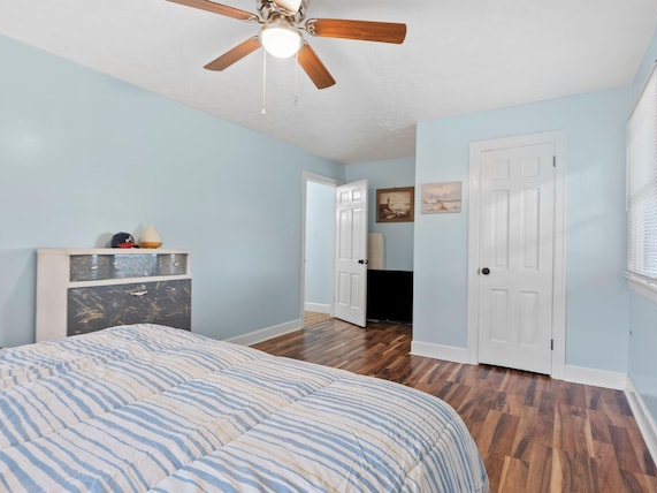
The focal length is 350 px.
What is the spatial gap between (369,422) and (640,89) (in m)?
3.00

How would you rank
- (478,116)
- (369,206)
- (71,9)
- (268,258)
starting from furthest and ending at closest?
(369,206) → (268,258) → (478,116) → (71,9)

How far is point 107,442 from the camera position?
0.80m

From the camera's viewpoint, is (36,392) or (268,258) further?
(268,258)

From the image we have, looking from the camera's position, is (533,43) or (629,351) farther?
(629,351)

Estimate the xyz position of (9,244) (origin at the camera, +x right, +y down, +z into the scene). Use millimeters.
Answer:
(-2079, -12, 2384)

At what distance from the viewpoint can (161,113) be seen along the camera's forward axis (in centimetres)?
323

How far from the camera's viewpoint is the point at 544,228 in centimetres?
310

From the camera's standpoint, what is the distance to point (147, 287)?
270 centimetres

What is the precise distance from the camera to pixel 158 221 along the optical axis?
3.22 metres

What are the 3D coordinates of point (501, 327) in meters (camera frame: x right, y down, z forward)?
(1.65, 0.77, 3.31)

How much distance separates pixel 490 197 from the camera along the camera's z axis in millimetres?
3362

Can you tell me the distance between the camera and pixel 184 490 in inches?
25.1

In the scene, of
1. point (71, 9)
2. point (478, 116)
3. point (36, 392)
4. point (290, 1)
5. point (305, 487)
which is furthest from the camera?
point (478, 116)

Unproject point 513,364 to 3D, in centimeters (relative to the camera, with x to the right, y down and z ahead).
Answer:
(174, 110, 324)

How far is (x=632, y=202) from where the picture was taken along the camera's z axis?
255cm

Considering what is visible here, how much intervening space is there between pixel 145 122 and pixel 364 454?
3251 millimetres

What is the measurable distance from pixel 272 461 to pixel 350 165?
541 cm

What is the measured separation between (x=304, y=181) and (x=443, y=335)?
268 cm

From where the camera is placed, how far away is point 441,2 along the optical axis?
188cm

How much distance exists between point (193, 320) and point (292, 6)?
2.84 m

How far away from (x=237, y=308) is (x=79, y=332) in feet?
5.68

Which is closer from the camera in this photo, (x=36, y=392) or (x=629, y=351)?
(x=36, y=392)
